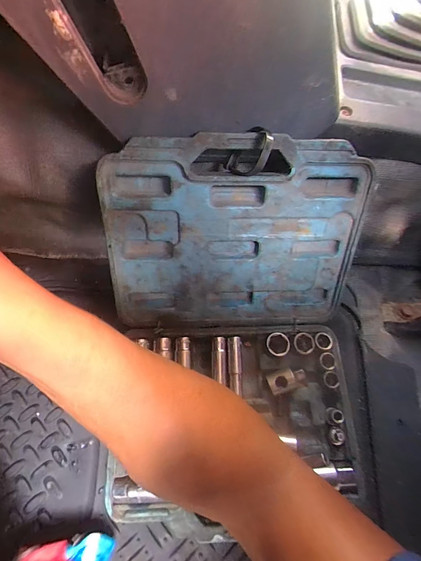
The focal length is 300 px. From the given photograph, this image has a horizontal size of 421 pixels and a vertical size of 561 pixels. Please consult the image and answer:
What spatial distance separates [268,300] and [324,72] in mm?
211

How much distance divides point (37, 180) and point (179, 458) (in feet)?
0.926

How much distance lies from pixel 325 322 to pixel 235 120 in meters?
0.232

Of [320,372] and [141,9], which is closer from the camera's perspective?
[141,9]

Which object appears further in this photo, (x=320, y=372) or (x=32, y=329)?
(x=320, y=372)

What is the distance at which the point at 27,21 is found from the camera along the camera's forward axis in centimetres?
17.2

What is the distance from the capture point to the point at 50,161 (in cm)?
28.5

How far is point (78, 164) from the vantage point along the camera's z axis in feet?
0.955

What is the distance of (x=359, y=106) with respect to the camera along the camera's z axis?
0.902 feet

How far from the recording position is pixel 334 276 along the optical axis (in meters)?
0.326

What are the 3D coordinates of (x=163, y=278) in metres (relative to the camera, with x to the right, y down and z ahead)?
(-0.048, -0.002, 0.309)

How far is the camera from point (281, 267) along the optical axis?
0.311 meters

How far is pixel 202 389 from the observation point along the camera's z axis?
0.207 metres

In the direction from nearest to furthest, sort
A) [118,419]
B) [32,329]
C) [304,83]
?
1. [32,329]
2. [118,419]
3. [304,83]

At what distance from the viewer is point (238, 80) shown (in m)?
0.217

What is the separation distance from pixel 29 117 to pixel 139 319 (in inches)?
8.51

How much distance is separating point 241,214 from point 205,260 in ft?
0.191

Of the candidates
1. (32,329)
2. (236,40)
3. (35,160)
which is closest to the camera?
(32,329)

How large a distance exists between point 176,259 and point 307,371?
7.39 inches

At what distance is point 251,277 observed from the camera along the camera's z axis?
31.5 cm

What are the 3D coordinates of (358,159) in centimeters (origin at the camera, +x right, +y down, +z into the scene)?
(12.7, -10.4, 25.7)

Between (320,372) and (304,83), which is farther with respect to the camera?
(320,372)

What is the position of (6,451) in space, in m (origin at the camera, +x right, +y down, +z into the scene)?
(-0.212, 0.178, 0.312)
